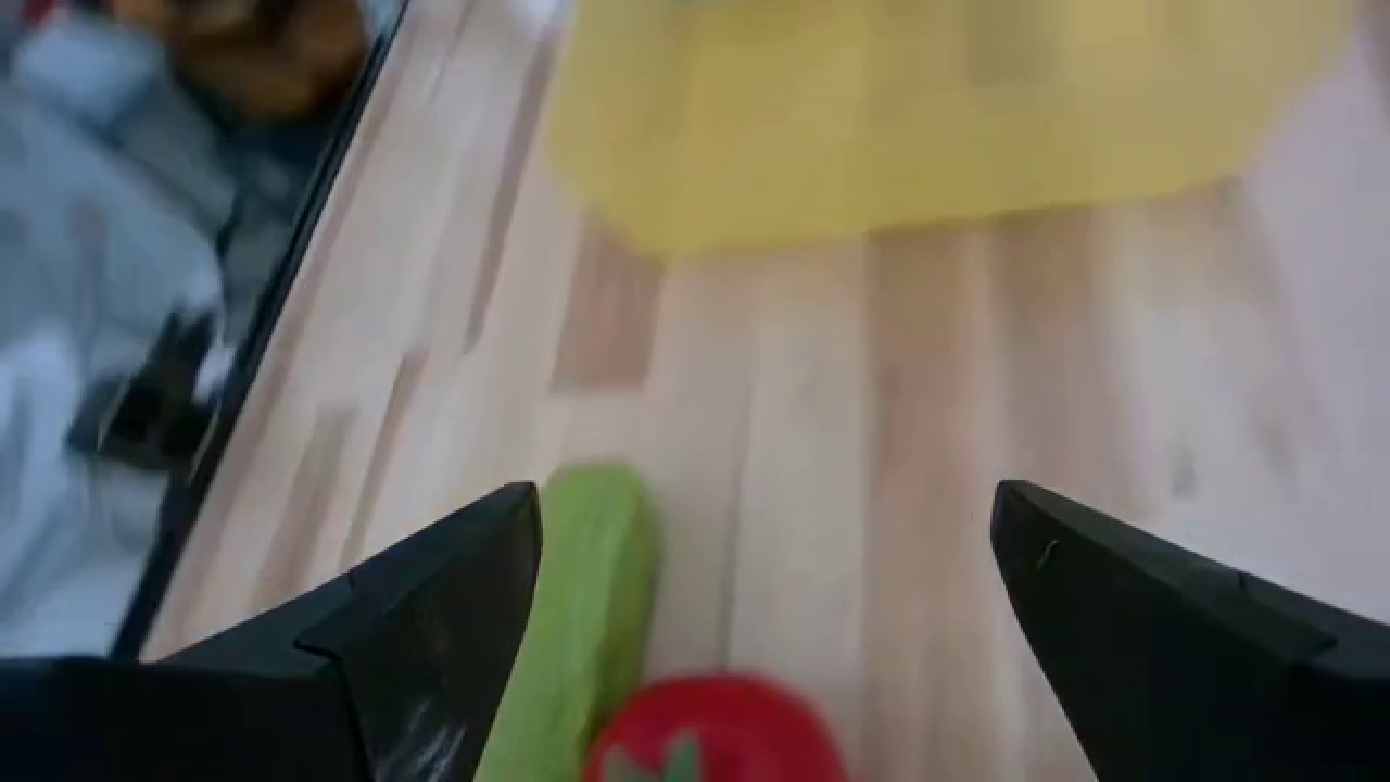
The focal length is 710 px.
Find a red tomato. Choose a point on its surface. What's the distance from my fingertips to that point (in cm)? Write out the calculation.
Where the fingertips would meet: at (770, 515), depth ≈ 10.9 cm
Red tomato: at (765, 737), depth ≈ 16.9 cm
Ahead = object depth − fingertip depth = 16.9 − 10.9 = 6.0 cm
Right of the fingertips ≈ 0.5 cm
Down from the fingertips ≈ 6.3 cm
Distance = √(ahead² + right² + down²) = √(6.0² + 0.5² + 6.3²) = 8.7 cm
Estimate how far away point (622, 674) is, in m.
0.219
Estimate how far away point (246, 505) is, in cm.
33.6
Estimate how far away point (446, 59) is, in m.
0.465
